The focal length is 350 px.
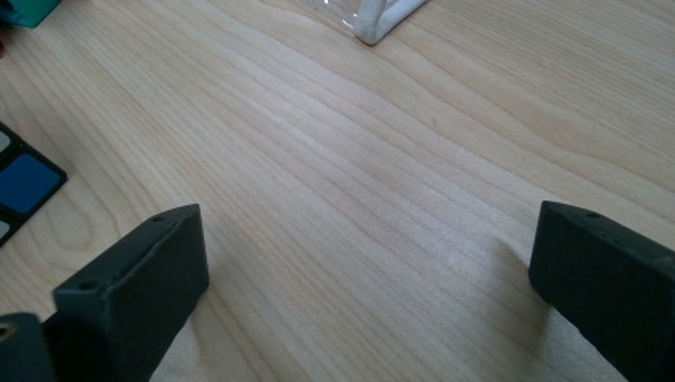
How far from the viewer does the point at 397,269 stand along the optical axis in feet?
0.323

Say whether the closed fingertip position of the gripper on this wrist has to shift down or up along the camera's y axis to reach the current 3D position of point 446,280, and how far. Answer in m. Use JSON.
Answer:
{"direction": "down", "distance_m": 0.018}

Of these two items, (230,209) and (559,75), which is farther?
(559,75)

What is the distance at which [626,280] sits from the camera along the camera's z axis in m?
0.060

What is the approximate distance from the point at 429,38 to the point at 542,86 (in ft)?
0.156

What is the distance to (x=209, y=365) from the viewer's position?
0.287 feet

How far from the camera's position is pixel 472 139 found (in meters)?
0.119

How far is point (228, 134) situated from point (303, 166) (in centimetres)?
3.0

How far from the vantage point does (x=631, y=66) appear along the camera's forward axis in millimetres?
134

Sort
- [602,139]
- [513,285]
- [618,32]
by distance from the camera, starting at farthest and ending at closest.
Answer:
[618,32] → [602,139] → [513,285]

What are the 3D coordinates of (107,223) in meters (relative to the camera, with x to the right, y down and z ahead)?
(-0.070, 0.010, 0.106)

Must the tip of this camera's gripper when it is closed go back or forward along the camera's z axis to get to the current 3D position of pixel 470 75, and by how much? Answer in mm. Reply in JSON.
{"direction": "forward", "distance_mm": 20}

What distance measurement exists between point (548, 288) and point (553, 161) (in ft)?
0.168

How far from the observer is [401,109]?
12.5 centimetres

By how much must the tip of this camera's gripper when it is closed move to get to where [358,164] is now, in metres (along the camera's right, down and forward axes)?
(-0.002, -0.015, 0.002)

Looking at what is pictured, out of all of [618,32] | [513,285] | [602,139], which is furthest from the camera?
[618,32]

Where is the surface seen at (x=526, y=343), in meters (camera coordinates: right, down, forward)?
(0.049, 0.039, 0.089)

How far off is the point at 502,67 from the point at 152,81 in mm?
136

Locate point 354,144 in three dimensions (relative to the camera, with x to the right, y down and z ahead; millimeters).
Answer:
(6, -16, 118)

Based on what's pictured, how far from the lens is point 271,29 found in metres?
0.145

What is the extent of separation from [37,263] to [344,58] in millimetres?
123

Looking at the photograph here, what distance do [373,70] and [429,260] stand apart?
0.249 feet

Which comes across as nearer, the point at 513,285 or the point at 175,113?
the point at 513,285

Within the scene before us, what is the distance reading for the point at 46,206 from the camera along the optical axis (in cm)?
10.8

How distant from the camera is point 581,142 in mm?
118

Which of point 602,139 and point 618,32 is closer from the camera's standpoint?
point 602,139

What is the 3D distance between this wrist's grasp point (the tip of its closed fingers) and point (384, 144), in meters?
0.024
